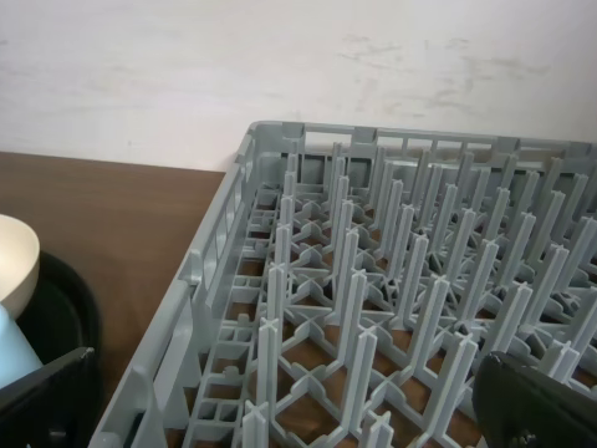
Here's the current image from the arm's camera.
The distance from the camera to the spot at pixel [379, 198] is 19.4 in.
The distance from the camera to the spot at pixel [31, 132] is 25.4 in.
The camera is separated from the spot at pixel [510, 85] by 21.4 in.
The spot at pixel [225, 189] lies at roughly 13.6 in from the camera.
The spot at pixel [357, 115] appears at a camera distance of 22.9 in.
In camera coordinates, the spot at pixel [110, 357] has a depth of 12.0 in.
